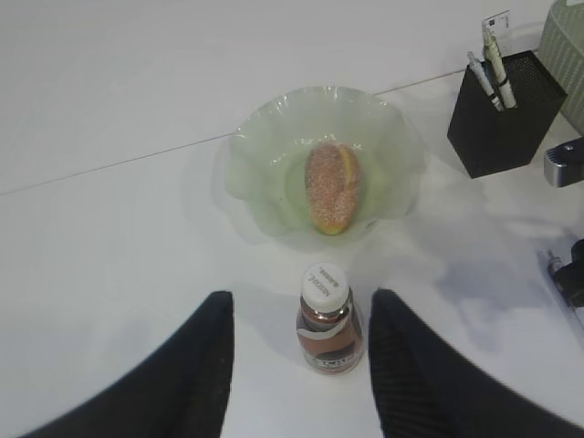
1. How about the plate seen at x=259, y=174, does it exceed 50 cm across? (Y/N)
N
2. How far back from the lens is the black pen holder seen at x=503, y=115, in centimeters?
About 44.3 cm from the camera.
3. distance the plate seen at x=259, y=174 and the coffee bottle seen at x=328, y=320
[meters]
It comes to 0.254 m.
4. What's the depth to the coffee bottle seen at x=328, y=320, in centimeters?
About 31.5 cm.
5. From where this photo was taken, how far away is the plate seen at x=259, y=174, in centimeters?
Depth: 53.2 cm.
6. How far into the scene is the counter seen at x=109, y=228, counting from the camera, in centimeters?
About 54.1 cm from the camera.
